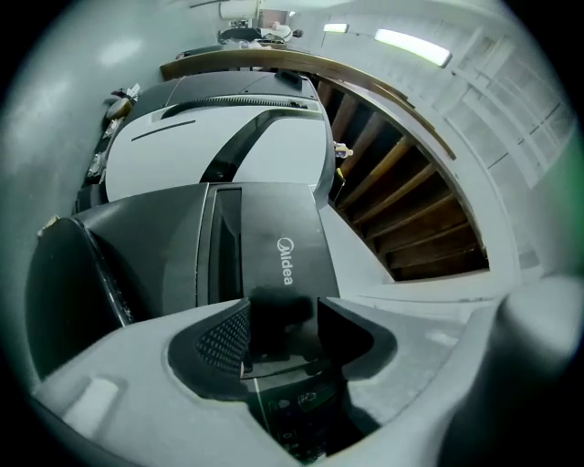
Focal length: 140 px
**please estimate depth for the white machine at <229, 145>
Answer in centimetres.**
32.6 centimetres.

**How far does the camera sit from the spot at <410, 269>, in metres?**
Close to 1.447 metres.

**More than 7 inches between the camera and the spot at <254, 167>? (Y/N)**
Y.

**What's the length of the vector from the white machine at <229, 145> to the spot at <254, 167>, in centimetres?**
Roughly 9.3 centimetres in a straight line.

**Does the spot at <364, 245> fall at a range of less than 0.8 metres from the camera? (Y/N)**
N.

